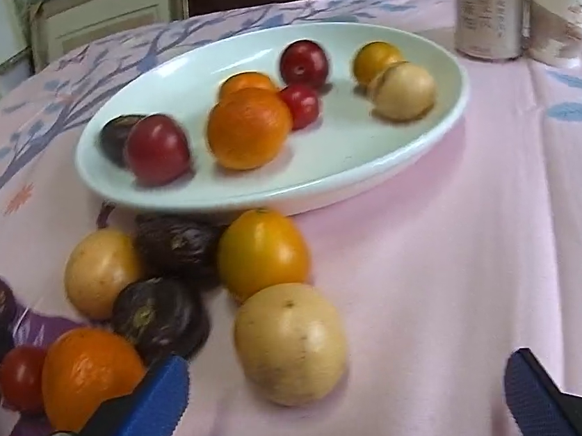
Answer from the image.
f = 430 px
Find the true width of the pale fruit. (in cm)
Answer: 3.6 cm
